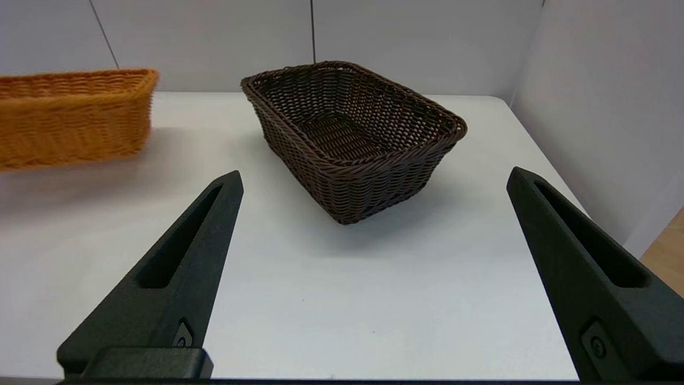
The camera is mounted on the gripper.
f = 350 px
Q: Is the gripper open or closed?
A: Open
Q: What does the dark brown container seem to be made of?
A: It seems to be made of woven wicker or a wicker-like material.
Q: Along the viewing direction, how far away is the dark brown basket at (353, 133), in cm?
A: Roughly 54.1 cm.
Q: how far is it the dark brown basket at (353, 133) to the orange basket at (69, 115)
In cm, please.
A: Roughly 36.3 cm.
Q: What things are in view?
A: Two baskets, a white table, gripper fingers
